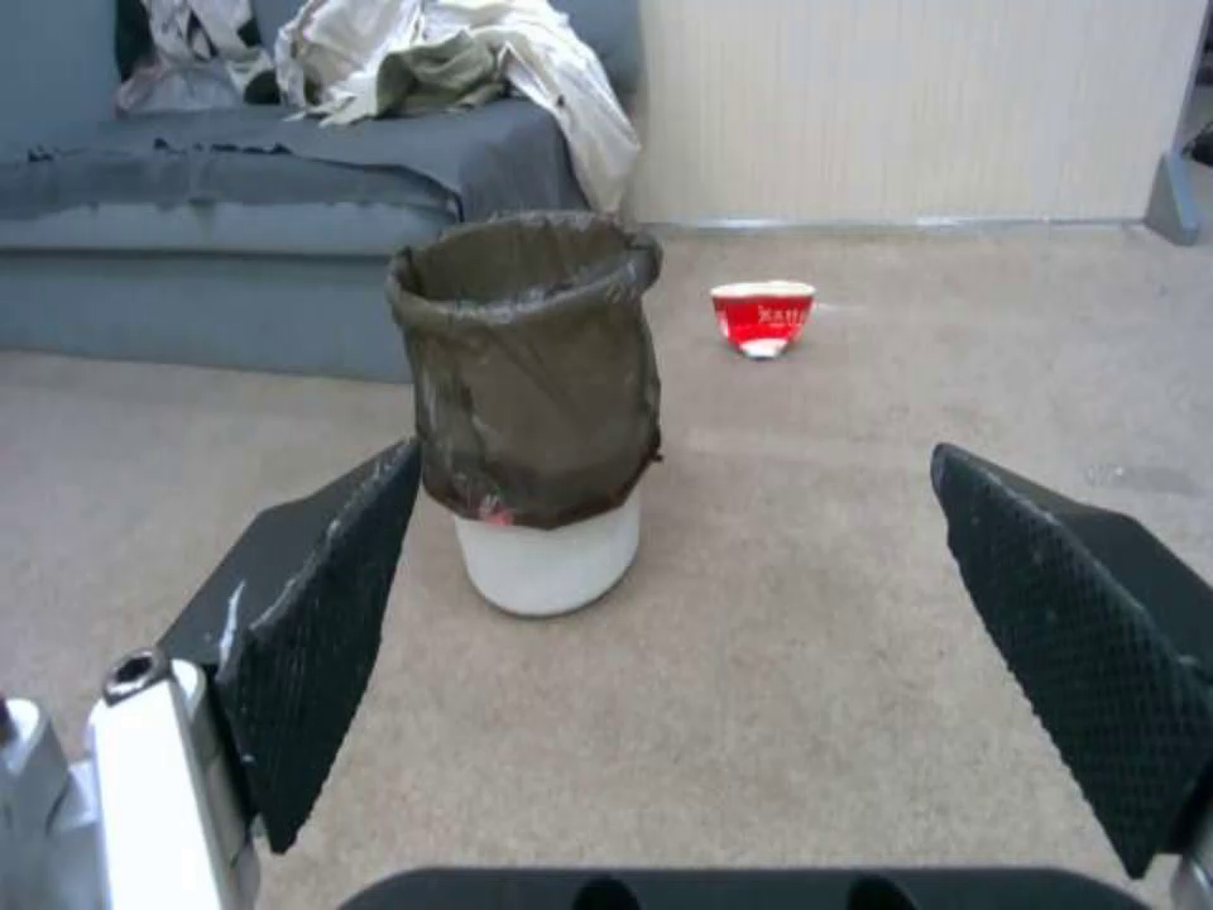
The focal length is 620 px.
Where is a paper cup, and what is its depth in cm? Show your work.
Location: (761, 317)
Endpoints: (718, 322), (808, 317)
Span in the image = √((808 - 718)² + (322 - 317)²) = 90 px
Real span ≈ 14.0 cm
Depth = focal length × real span / span in the image = 620 × 14.0 / 90 = 96.4 cm
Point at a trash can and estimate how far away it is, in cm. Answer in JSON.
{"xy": [531, 405], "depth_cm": 50.8}
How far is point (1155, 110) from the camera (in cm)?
123.8
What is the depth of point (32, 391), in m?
1.17
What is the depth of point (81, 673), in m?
0.61
